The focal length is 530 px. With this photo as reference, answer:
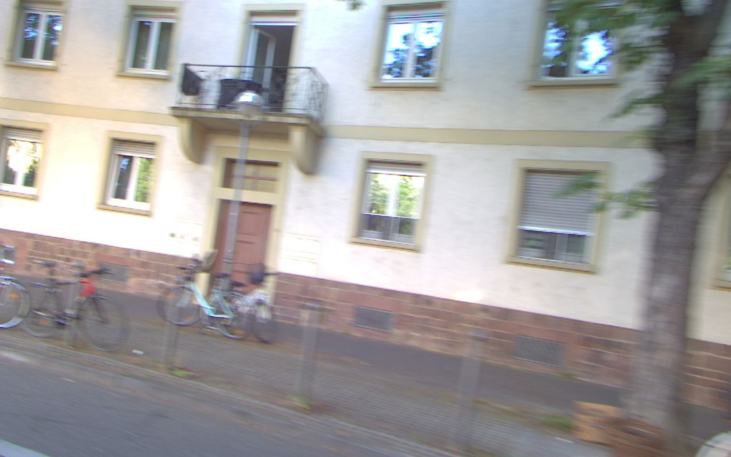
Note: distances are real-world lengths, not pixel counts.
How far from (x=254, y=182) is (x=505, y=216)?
533cm

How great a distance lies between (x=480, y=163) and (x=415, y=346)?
345 centimetres

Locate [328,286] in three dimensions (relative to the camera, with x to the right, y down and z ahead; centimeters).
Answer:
(-76, 112, 1054)

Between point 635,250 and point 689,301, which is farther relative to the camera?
point 635,250

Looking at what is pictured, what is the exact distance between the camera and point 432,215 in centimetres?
1012

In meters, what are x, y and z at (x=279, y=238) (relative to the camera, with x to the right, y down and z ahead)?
(-1.82, 0.19, 11.01)

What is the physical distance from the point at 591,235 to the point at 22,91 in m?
13.0

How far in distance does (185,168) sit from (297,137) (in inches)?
120

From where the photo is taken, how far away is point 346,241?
10.6 metres

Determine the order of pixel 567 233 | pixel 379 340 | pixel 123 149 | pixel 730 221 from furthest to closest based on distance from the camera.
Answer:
pixel 123 149
pixel 379 340
pixel 567 233
pixel 730 221

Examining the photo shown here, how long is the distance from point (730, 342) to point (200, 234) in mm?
9700

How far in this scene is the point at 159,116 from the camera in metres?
11.9

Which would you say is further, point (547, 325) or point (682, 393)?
point (547, 325)

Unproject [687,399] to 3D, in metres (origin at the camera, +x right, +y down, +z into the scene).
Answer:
(3.16, 1.62, 5.37)

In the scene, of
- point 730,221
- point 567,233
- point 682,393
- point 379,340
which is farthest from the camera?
point 379,340

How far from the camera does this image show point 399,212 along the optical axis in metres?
10.6

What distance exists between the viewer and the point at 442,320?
9745mm

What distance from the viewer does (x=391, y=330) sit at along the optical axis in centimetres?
1007

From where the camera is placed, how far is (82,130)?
39.7ft

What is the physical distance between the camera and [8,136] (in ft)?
40.8

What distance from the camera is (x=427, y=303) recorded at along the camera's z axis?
9.86 metres

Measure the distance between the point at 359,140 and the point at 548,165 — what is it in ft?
11.8

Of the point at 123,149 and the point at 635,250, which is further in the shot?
the point at 123,149
